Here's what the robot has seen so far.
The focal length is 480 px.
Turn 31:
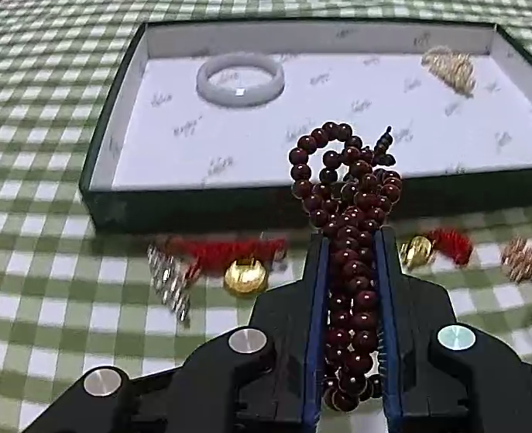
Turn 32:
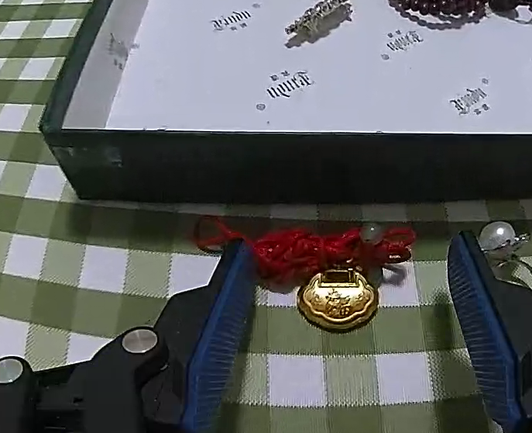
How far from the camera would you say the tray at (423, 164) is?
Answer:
Maybe 129 mm.
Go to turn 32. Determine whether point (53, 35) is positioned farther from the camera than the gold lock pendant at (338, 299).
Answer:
yes
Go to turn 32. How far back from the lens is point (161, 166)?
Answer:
132 mm.
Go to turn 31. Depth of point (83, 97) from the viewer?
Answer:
It's 355 mm away.
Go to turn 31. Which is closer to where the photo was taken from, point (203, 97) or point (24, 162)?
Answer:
Point (24, 162), it seems.
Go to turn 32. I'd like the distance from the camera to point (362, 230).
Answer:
128 mm, roughly.
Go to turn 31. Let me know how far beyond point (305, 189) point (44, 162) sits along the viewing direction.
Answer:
159 mm behind.
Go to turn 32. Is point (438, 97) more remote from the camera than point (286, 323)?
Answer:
yes
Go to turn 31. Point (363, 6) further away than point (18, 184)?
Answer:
yes
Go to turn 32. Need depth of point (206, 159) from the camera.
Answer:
Somewhere near 127 mm.
